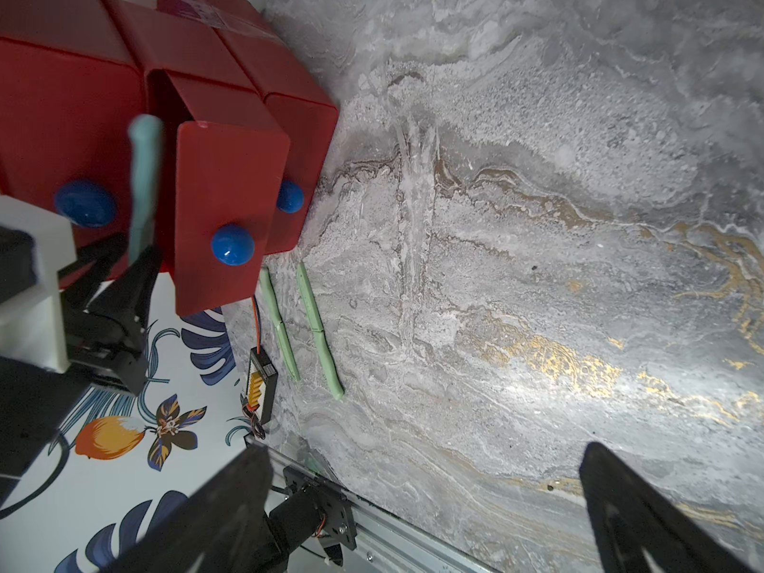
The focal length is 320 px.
- The distance from the gripper fingertips to the blue round knob seen at (83,201) is what?
- About 28.3 cm.
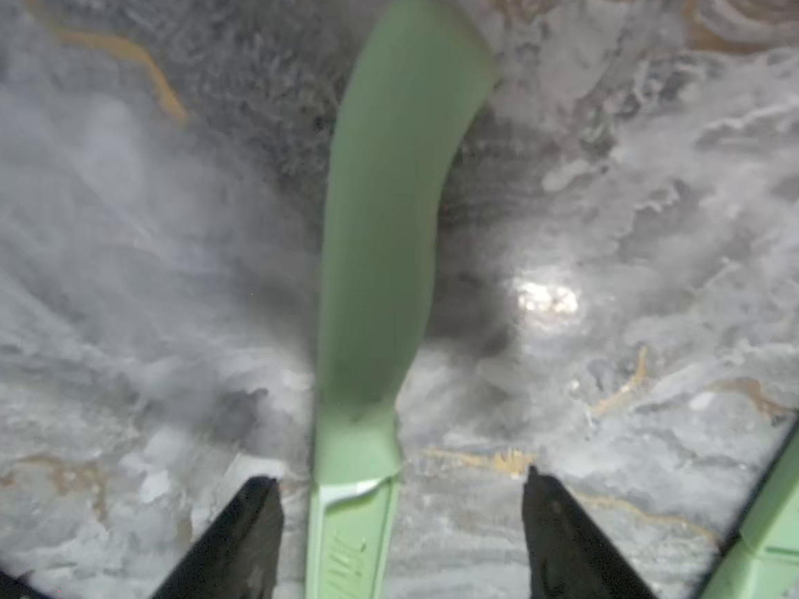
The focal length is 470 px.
- The distance from the gripper fingertips to the mint-green fruit knife seen at (357,452) is what?
- About 1.4 cm.
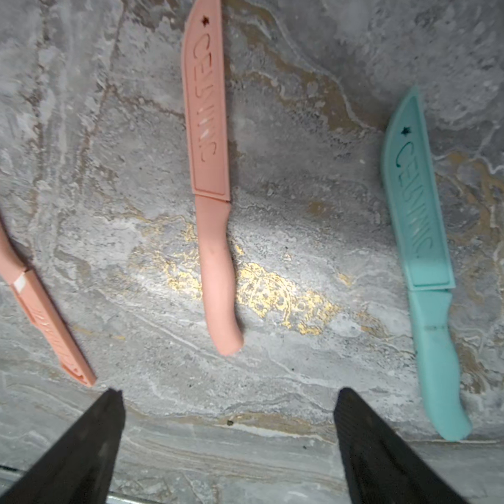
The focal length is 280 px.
- The distance from the gripper fingertips to the salmon-pink knife seen at (202,53) is what?
- About 13.4 cm.
